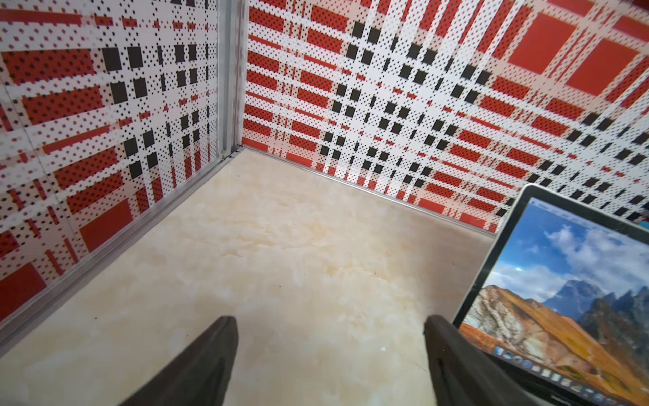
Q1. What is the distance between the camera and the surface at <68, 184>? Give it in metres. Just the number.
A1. 0.24

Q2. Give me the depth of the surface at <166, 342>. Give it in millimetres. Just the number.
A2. 213

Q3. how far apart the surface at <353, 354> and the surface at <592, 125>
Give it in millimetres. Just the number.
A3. 593

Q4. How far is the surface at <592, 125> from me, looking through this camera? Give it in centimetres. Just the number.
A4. 44

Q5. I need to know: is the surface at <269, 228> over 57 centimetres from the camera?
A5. No

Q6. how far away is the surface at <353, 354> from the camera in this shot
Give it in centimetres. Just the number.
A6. 25

